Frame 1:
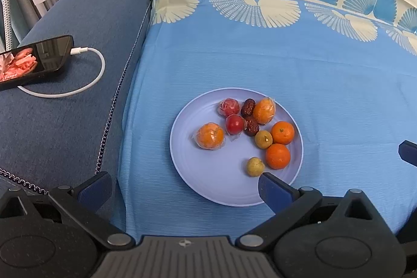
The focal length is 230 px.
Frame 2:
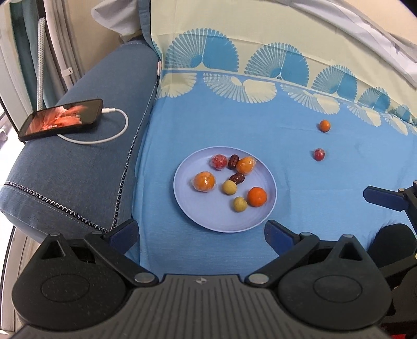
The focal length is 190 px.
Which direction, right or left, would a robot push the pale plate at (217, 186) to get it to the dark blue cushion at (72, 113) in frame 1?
left
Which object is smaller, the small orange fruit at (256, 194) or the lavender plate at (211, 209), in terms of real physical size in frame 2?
small orange fruit
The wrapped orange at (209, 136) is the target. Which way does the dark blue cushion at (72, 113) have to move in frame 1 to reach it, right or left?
right
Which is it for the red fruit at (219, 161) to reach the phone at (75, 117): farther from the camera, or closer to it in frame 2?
closer
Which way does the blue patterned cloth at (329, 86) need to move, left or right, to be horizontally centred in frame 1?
left
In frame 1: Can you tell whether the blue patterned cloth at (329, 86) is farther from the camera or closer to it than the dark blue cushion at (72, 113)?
farther
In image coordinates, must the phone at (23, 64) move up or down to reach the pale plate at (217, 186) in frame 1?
down
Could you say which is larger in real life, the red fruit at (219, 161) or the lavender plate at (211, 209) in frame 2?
lavender plate
